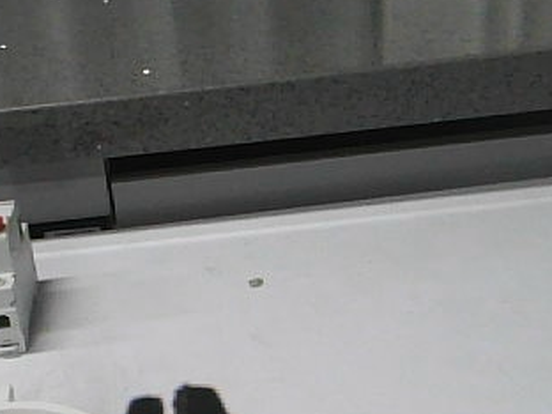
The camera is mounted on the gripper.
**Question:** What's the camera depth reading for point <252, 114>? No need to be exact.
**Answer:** 55 cm

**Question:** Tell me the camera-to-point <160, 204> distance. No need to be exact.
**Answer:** 59 cm

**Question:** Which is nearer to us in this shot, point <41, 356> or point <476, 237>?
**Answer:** point <41, 356>

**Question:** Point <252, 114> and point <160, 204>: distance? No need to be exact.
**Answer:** 9 cm

